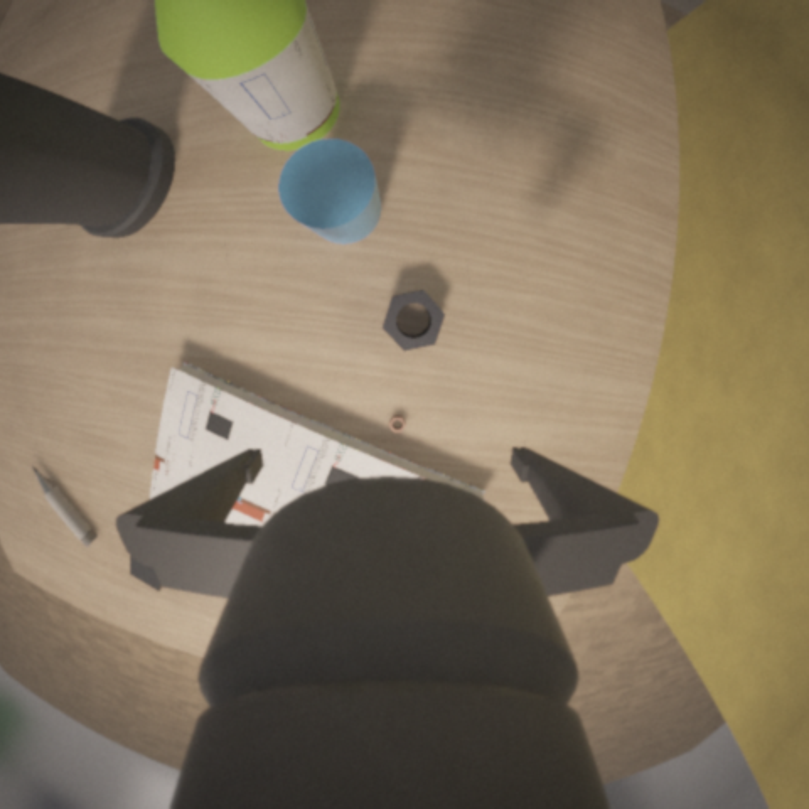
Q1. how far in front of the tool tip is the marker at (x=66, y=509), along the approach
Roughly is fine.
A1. approximately 4 inches

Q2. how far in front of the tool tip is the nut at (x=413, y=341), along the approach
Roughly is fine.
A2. approximately 4 inches

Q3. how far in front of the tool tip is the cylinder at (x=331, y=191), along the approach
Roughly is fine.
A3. approximately 2 inches

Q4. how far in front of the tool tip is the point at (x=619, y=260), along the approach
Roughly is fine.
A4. approximately 4 inches

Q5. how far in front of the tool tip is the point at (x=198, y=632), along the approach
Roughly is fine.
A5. approximately 4 inches

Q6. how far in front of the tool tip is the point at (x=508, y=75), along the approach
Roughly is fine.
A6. approximately 4 inches

